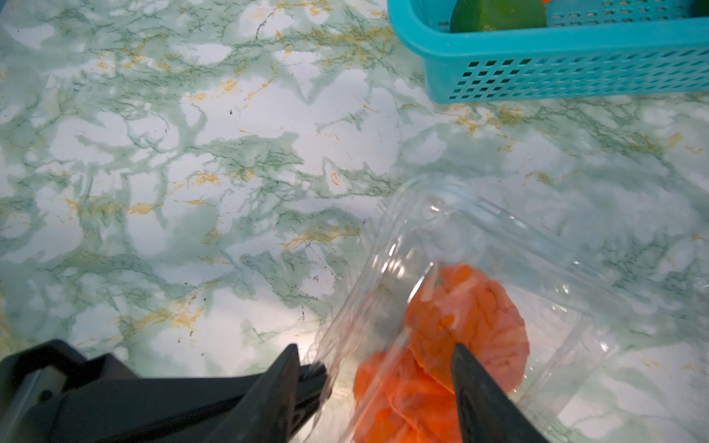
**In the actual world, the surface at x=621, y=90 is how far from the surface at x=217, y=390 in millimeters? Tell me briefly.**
approx 340 mm

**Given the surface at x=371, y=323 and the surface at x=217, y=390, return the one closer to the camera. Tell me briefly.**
Going with the surface at x=217, y=390.

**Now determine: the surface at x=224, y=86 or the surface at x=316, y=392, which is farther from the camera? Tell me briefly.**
Farther: the surface at x=224, y=86

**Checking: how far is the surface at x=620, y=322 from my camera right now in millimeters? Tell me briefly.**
The depth is 204 mm.

